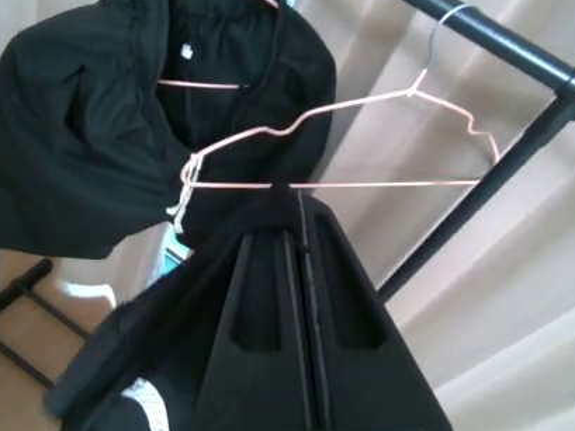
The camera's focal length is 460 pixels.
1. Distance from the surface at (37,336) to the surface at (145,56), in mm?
1071 mm
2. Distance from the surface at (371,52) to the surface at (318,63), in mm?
90 mm
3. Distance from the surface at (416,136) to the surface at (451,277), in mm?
292 mm
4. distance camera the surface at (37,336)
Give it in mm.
1234 mm
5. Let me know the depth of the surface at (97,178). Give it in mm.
591 mm
